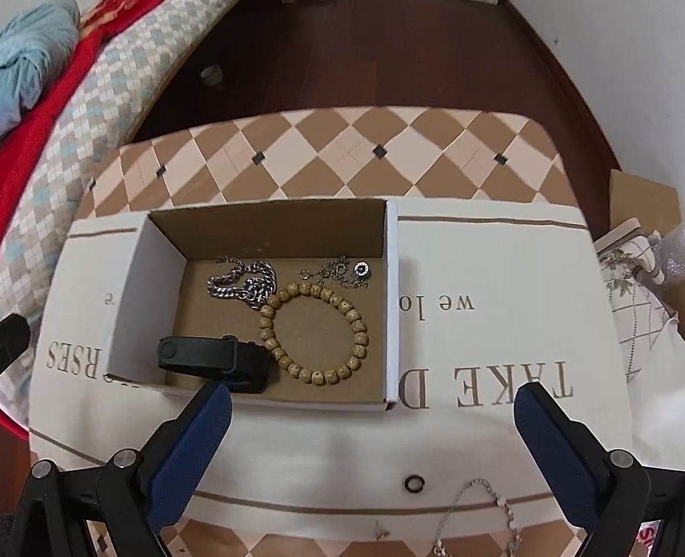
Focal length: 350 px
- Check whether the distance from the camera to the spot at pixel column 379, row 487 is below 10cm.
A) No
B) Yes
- A
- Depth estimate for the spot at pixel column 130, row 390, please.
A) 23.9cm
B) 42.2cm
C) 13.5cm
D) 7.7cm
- A
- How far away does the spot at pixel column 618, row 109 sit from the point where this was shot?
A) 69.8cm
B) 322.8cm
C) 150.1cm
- A
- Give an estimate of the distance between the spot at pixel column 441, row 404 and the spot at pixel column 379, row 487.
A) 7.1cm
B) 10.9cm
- A
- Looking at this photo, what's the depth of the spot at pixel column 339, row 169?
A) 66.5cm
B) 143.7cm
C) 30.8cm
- C
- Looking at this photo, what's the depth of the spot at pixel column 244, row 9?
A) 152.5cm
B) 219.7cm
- A
